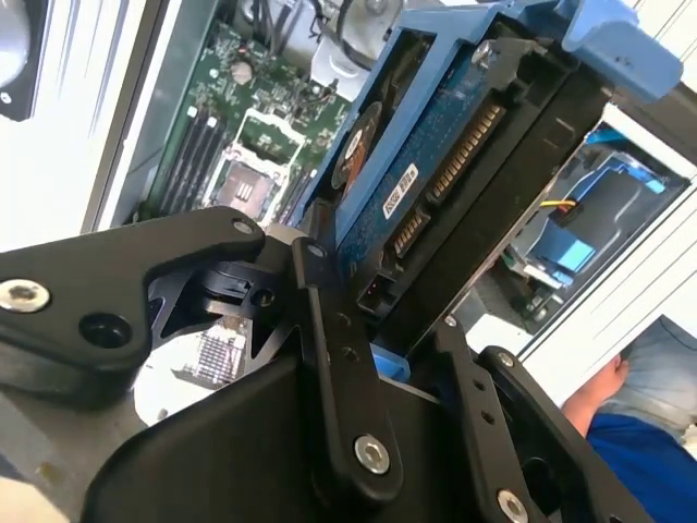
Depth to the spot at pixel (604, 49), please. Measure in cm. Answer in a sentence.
From the lens, the spot at pixel (604, 49) is about 8 centimeters away.
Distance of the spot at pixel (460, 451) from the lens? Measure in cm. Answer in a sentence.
The z-distance from the camera to the spot at pixel (460, 451) is 8 centimeters.
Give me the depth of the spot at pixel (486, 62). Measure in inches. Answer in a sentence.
Relative to the camera, the spot at pixel (486, 62) sits at a depth of 4 inches.
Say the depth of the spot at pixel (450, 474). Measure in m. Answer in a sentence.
In camera coordinates, the spot at pixel (450, 474) has a depth of 0.08 meters.
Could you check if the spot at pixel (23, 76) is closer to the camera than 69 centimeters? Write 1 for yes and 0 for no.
1
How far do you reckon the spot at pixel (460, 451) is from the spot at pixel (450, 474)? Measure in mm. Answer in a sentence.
The distance separating the spot at pixel (460, 451) and the spot at pixel (450, 474) is roughly 4 millimeters.
